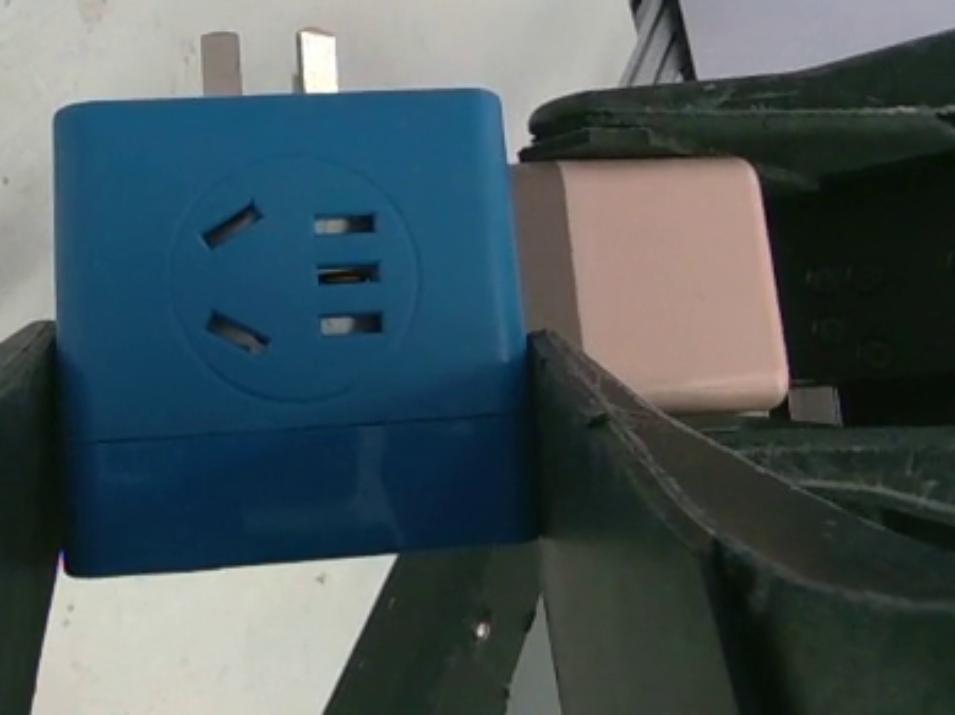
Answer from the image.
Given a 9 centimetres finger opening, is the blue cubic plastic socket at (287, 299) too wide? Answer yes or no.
No
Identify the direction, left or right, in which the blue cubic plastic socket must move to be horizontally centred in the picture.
Right
